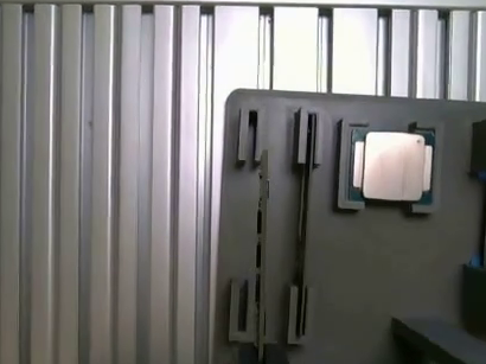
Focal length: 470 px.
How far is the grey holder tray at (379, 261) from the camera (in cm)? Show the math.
True size: about 17.0 cm
Opposite edges: (220, 236), (478, 252)
Apparent size = sqrt((478 - 220)^2 + (252 - 236)^2) = 258 px
Depth = focal length * true size / apparent size = 470 * 17.0 / 258 = 31.0 cm
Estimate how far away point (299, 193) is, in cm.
30.6
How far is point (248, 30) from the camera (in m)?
0.311
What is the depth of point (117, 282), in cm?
31.2
